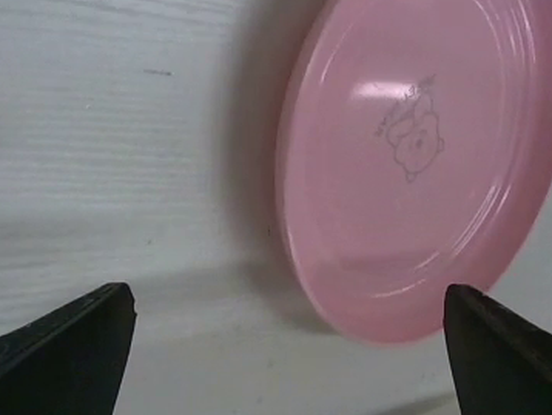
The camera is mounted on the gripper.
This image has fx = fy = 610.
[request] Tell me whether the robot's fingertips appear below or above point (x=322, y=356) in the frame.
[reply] above
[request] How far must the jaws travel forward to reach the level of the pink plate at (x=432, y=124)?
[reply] about 5.6 inches
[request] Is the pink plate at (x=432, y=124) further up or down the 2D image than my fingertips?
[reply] up
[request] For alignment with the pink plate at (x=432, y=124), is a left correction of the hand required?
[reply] nope
